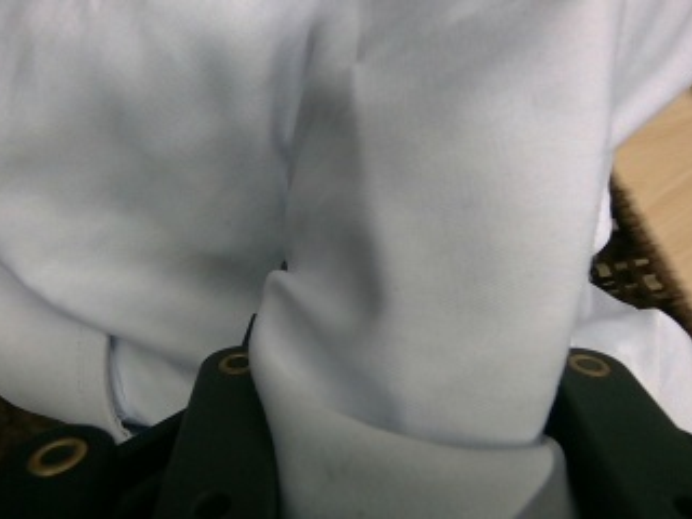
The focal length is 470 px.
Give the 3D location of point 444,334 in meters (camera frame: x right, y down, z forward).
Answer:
(0.013, 0.010, 0.064)

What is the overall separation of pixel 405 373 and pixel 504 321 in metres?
0.015

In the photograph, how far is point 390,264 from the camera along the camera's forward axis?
0.065 metres

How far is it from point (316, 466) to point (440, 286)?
29 mm

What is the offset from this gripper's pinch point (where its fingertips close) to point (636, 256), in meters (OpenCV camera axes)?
(0.170, -0.010, 0.175)

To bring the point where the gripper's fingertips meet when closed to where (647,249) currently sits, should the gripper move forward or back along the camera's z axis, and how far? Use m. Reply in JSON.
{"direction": "forward", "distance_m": 0.177}

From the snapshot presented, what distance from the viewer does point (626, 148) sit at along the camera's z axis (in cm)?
31.0

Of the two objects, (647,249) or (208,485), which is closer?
(208,485)

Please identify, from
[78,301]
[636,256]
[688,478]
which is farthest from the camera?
[636,256]

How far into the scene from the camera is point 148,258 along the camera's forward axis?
125 millimetres

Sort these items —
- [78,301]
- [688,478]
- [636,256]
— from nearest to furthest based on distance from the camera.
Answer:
1. [688,478]
2. [78,301]
3. [636,256]

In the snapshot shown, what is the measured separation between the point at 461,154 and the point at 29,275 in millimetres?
109

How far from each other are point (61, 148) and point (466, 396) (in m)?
0.111

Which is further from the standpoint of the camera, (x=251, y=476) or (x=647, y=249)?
(x=647, y=249)

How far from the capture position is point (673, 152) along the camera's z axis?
1.035 feet

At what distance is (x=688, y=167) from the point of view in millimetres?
314

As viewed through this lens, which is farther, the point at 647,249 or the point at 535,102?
the point at 647,249

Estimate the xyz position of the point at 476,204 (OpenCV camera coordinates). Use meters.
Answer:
(0.018, -0.007, 0.063)

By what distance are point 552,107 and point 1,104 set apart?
125mm

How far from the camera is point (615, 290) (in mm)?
281

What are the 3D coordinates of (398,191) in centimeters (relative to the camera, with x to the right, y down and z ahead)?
(0.7, -1.0, 6.6)

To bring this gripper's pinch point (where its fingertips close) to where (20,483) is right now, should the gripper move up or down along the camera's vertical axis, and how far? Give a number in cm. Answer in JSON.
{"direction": "down", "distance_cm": 1.9}

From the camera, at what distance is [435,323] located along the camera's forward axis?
64mm

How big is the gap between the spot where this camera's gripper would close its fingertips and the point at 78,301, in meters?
0.077

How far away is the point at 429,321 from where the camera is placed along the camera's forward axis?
6.4 cm

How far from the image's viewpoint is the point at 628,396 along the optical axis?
0.069 m
